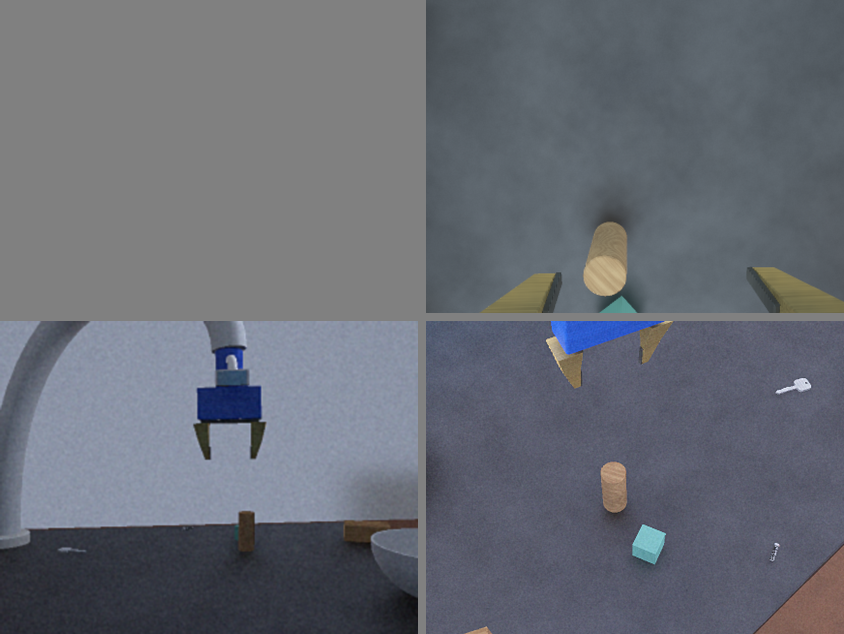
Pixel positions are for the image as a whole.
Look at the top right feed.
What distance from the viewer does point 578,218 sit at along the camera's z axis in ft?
0.937

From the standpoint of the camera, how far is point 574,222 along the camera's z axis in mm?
286

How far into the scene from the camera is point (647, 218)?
0.287 meters

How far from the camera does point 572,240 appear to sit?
0.946 ft

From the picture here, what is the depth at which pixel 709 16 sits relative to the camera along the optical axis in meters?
0.265

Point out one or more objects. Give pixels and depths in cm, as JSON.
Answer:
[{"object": "cylinder", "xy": [607, 260], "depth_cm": 21.9}]

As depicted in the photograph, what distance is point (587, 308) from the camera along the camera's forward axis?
0.976ft

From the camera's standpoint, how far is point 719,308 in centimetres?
30.0

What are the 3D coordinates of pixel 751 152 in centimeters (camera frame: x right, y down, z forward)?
(9.6, -0.3, 28.1)

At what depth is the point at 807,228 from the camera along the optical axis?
29.1 cm

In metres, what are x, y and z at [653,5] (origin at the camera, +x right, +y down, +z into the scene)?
(0.014, -0.116, 0.263)
